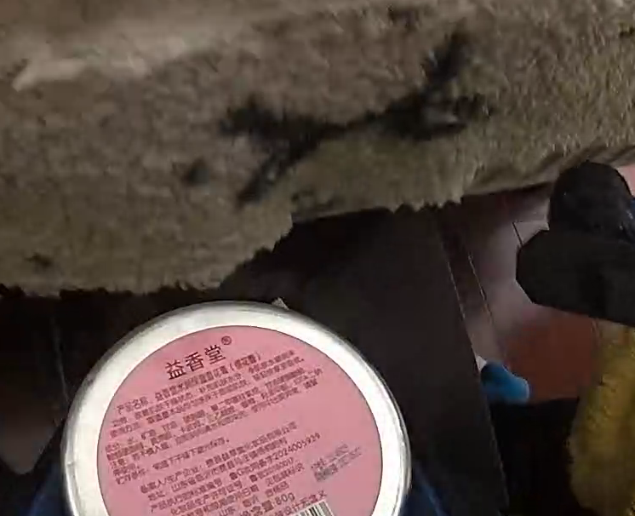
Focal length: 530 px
Work out how far the point at (151, 338) is from the camera's viewpoint. Use a full sentence.
Answer:
In this image, the depth of the point at (151, 338) is roughly 0.095 m.
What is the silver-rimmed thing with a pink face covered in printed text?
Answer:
A round tin
Is the point at (541, 22) in front of the pink label seen at (237, 470), as seen from the camera?
Answer:
No.
Work out how far the grey fleece bed cover seen at (152, 2) is from the camera's viewpoint. Use a full sentence.
Answer:
The distance between the lens and the grey fleece bed cover seen at (152, 2) is 0.083 m.
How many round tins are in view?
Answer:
There is one round tin in view.
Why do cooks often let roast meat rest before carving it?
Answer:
Resting helps the meat hold on to its juices when it is cut.
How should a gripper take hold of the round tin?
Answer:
By its rim, without crushing it
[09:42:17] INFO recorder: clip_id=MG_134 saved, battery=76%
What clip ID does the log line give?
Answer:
The clip ID is MG_134.
